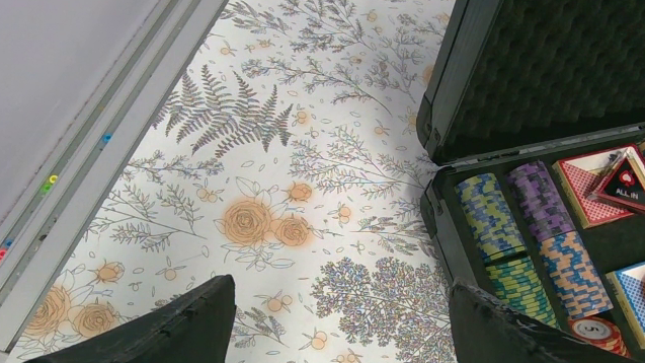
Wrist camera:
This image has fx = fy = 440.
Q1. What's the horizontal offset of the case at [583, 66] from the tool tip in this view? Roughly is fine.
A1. 20 cm to the right.

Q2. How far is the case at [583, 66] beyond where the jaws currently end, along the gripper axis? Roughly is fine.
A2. 25 cm.

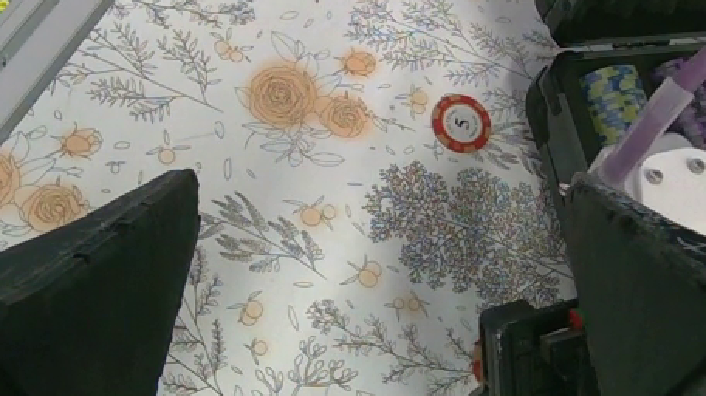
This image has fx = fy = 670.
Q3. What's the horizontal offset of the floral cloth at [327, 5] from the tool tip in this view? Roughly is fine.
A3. 4 cm to the left.

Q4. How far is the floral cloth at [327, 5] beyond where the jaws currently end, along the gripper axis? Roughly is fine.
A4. 25 cm.

